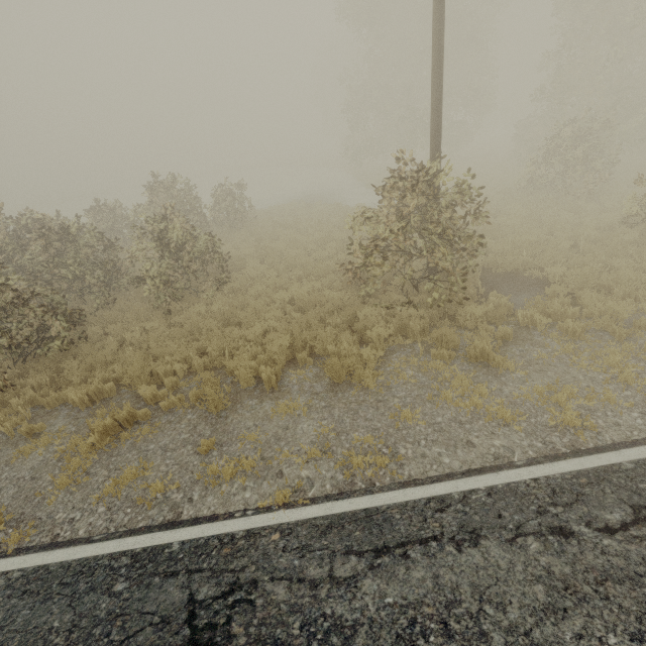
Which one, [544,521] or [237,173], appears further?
[237,173]

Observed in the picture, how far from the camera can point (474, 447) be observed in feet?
15.7

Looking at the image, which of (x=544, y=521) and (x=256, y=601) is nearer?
(x=256, y=601)

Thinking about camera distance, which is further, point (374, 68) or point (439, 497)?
point (374, 68)

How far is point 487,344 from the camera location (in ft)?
20.8

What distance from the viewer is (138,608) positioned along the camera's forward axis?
138 inches

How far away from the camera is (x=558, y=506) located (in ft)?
12.5

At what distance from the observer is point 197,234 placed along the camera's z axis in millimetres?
10836

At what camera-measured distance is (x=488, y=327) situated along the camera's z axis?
7.15m

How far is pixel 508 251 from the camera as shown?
1047 centimetres

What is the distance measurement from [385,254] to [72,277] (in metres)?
10.7

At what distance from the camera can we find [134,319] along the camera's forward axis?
32.2ft

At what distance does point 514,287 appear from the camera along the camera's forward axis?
9.23 m

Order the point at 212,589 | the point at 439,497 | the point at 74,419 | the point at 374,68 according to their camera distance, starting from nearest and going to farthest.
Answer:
1. the point at 212,589
2. the point at 439,497
3. the point at 74,419
4. the point at 374,68

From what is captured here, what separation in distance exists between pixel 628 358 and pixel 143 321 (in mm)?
11656

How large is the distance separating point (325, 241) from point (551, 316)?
29.2 feet

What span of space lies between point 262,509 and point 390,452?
200 centimetres

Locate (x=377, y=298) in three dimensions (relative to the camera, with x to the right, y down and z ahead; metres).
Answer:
(1.61, -0.74, 9.62)

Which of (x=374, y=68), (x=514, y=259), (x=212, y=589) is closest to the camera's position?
(x=212, y=589)

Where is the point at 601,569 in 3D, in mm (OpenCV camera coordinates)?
(2769, 2458, 3217)

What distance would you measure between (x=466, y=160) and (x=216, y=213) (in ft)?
76.2
